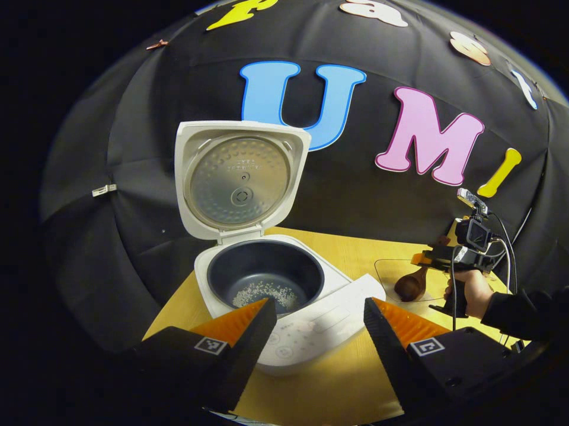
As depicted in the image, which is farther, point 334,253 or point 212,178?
point 334,253

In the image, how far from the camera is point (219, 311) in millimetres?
219

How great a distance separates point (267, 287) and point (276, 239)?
0.129 m

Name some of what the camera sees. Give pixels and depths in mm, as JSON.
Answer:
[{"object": "dark wooden spoon", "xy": [411, 285], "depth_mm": 360}, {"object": "white rice cooker", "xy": [322, 319], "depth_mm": 178}]

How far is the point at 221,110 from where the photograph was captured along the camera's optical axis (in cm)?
45.7

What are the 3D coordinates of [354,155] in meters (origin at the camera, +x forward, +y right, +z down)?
(0.485, 0.191, -0.186)

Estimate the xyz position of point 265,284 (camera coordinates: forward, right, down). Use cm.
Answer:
(40.7, -4.9, 18.5)

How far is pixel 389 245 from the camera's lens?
0.671 metres

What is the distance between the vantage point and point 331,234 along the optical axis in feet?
2.295

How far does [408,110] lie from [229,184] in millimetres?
491

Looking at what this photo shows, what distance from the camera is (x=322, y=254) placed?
0.612m

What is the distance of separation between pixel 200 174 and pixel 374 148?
0.442 meters

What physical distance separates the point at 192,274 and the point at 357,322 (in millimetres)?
455

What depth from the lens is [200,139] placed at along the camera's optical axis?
0.246 metres

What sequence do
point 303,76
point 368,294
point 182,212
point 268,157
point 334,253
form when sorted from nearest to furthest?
point 368,294, point 182,212, point 268,157, point 303,76, point 334,253

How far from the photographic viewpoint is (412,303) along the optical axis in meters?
0.370

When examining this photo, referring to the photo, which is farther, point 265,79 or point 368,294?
point 265,79

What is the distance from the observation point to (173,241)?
0.682 m
